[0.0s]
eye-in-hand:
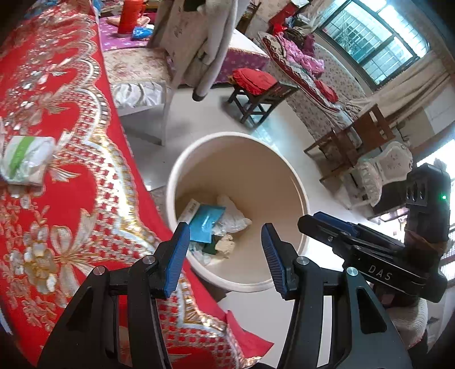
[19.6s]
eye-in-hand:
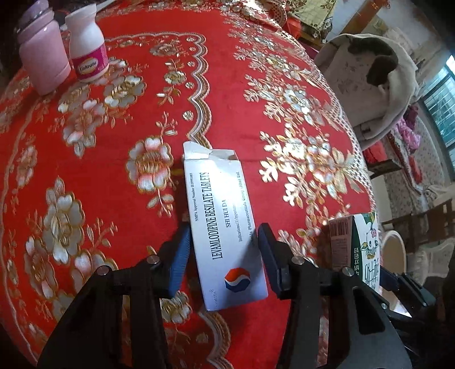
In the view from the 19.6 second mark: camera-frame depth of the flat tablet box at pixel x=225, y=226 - 0.116 meters
